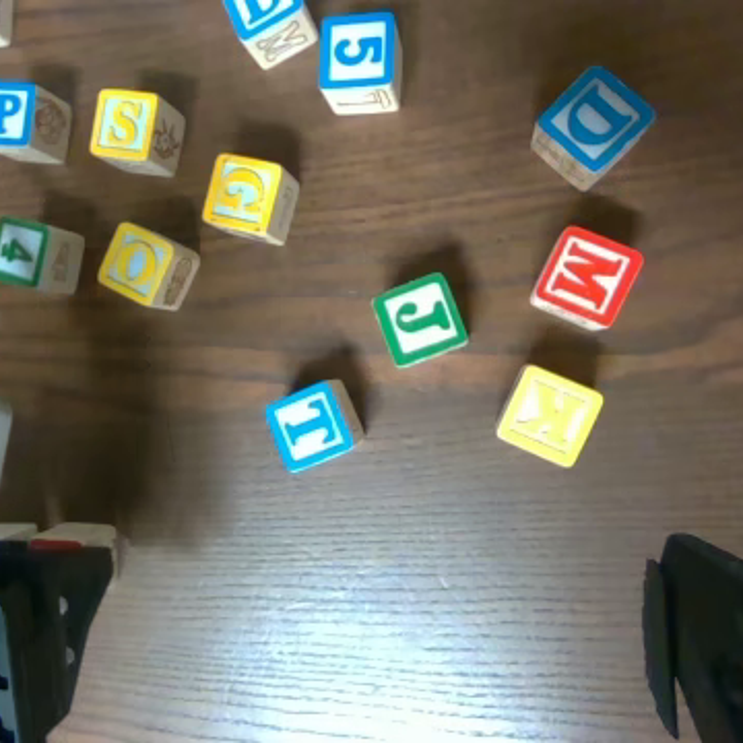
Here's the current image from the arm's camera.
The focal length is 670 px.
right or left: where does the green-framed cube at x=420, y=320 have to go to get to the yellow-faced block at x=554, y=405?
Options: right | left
right
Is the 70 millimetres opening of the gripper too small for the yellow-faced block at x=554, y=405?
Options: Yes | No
No
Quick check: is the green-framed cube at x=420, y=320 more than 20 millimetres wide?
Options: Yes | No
Yes
